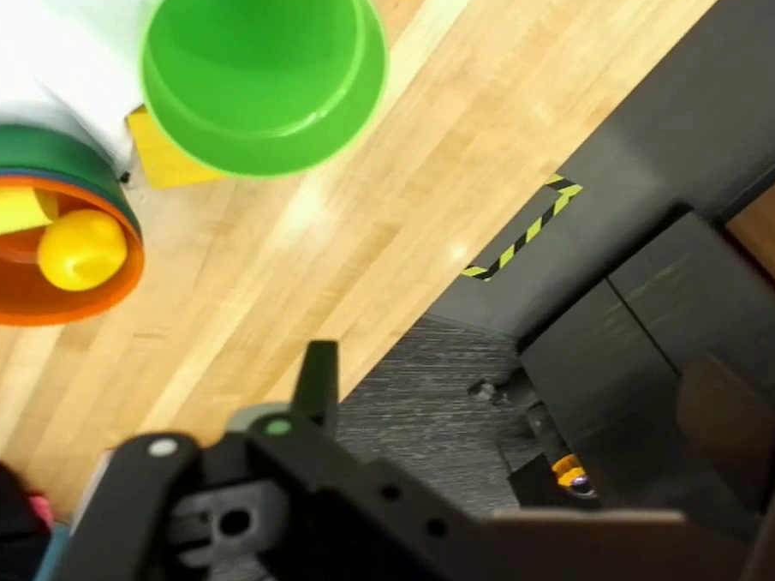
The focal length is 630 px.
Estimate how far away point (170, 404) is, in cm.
61.1
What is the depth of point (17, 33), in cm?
31.3
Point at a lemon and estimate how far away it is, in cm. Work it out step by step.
Location: (81, 249)
Endpoints: (41, 270), (122, 230)
Size in the image = sqrt((122 - 41)**2 + (270 - 230)**2) = 90 px
Real size ~ 5.2 cm
Distance from the camera = focal length * real size / size in the image = 630 * 5.2 / 90 = 36.4 cm
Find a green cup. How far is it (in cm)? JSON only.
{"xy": [265, 81], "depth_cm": 28.4}
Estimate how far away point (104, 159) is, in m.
0.383
